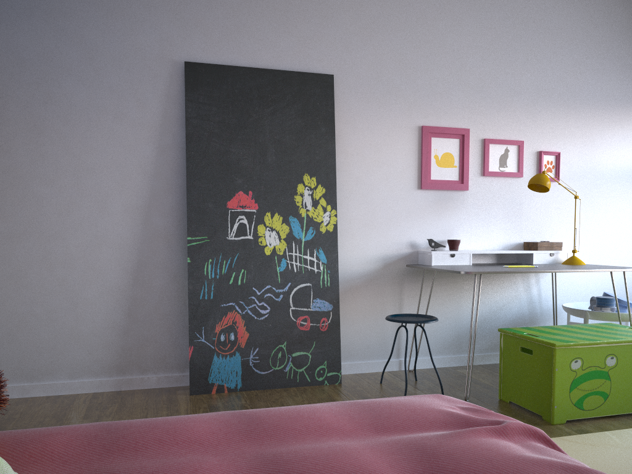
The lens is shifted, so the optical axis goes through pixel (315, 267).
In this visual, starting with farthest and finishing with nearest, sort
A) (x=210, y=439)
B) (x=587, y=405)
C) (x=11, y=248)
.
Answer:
(x=11, y=248) → (x=587, y=405) → (x=210, y=439)

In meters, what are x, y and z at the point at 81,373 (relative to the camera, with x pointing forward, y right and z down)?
(3.29, -1.42, 0.64)

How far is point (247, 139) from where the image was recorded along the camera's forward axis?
3.42 m

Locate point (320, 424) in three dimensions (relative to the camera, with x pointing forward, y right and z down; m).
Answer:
(1.42, 0.01, 0.41)

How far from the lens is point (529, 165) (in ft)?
13.4

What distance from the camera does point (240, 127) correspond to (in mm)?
3408

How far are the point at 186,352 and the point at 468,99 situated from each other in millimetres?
2629

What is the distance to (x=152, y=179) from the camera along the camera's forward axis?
3.35 meters

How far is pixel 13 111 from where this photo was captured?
3115 millimetres

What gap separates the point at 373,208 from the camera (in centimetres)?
376

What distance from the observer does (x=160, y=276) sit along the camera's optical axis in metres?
3.39

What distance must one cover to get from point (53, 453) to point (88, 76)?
2619 mm

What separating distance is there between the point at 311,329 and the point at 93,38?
2.17m

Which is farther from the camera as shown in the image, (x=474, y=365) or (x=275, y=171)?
(x=474, y=365)

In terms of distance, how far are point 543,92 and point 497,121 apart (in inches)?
18.0

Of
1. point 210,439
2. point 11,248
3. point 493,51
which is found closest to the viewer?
point 210,439

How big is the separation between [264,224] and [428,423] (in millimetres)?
2181

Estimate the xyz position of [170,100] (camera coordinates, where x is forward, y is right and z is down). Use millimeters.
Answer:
(3349, -891, -1022)

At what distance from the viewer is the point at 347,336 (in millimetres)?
3761

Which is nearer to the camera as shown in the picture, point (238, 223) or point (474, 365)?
point (238, 223)

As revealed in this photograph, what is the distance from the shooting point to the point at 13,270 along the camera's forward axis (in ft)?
10.4

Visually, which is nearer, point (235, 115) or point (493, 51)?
point (235, 115)

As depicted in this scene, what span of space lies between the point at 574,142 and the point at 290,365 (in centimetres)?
277
